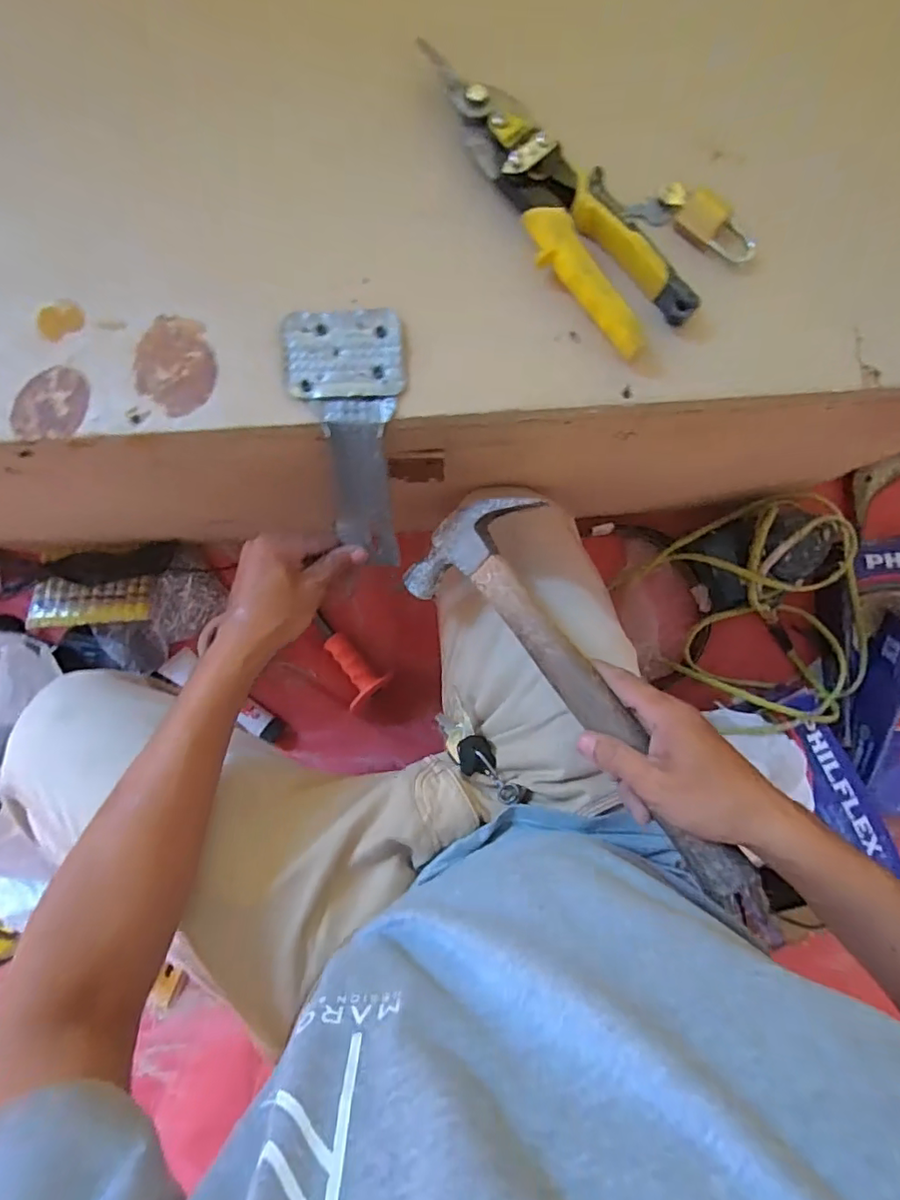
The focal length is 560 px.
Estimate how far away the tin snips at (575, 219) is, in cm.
36.3
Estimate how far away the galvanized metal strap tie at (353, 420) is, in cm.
40.1
